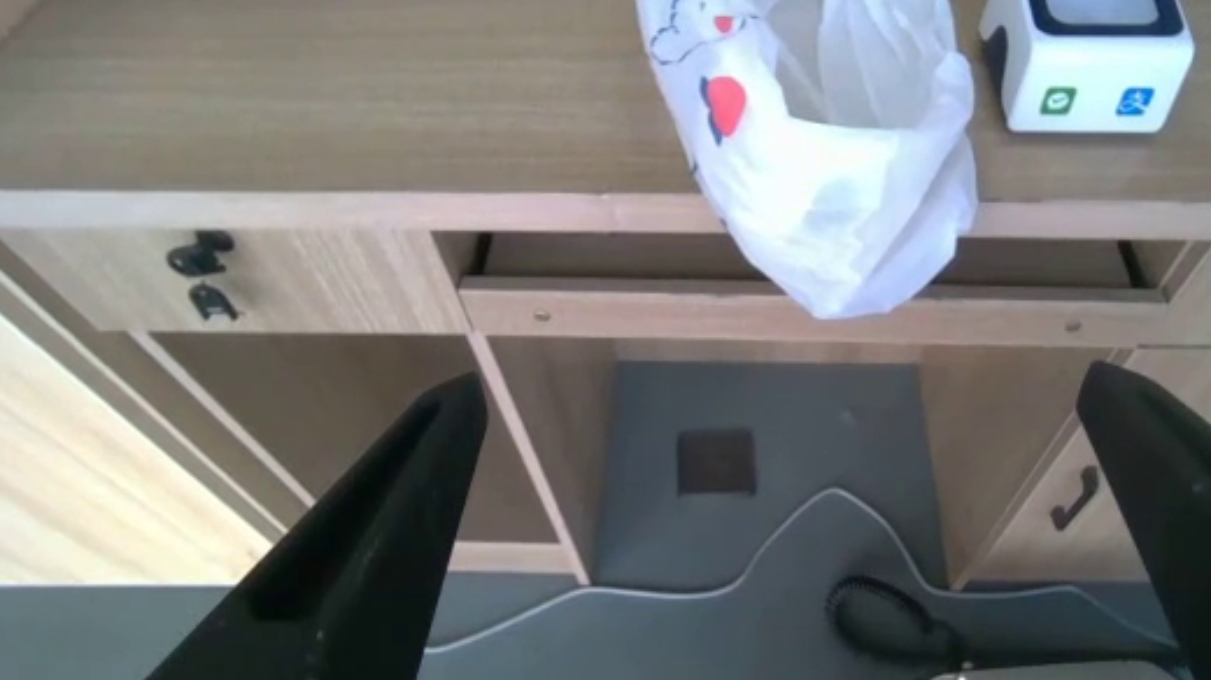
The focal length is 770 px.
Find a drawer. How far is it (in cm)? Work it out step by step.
Position in the image: (313, 282)
Endpoints: (50, 281), (452, 281)
Apparent size = 452 - 50 = 402 px
Real size ≈ 28.6 cm
Distance = focal length × real size / apparent size = 770 × 28.6 / 402 = 54.8 cm
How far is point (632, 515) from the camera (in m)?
1.10
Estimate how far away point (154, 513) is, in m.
0.81
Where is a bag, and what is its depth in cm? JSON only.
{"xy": [860, 157], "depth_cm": 32.3}
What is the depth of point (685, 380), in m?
1.21
